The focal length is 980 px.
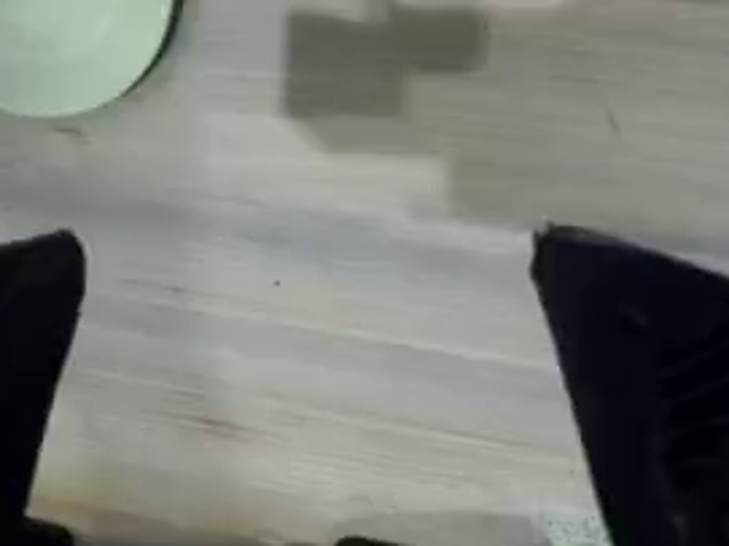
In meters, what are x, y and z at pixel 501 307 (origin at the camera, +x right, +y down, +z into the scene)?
(0.051, 0.013, 0.380)

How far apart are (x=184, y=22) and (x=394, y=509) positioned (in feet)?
0.726

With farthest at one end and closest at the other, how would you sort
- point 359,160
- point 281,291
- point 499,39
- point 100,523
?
point 100,523 → point 281,291 → point 359,160 → point 499,39

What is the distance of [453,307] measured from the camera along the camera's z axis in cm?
38.3

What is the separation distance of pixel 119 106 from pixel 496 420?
0.193 m

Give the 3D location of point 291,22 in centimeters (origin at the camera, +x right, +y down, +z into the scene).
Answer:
(-2.6, -8.9, 34.4)

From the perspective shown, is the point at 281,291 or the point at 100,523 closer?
the point at 281,291

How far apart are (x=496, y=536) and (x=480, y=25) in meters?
0.216

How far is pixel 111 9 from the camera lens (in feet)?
1.134

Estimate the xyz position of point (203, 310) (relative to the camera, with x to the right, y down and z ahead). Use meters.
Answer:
(-0.066, 0.015, 0.402)

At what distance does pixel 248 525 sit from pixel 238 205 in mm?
155

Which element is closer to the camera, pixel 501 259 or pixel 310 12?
pixel 310 12

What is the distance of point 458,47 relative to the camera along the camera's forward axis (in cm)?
33.9

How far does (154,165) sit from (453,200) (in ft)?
0.380

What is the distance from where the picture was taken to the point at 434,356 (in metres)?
0.394

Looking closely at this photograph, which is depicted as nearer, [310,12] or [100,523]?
[310,12]

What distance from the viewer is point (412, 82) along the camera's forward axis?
0.347 metres

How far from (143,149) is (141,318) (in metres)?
0.076

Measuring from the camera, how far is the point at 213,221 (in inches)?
15.12

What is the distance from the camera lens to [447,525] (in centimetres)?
42.9

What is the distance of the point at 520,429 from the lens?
0.402m

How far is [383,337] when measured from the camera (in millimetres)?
394

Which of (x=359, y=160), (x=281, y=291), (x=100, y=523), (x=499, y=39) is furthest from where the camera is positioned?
(x=100, y=523)
